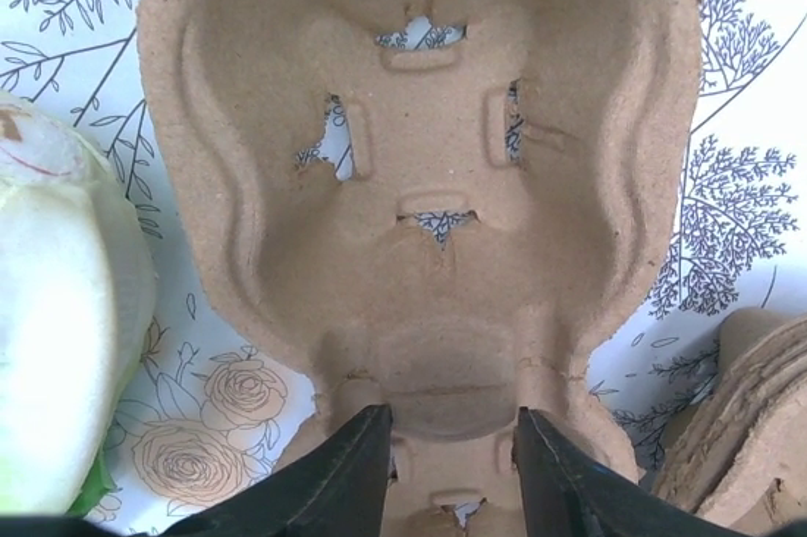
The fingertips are 46mm off the table.
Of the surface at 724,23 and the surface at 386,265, the surface at 724,23 is lower.
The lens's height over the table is 165mm.
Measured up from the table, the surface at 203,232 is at 54mm.
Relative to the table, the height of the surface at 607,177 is 46mm.
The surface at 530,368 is 45mm above the table.
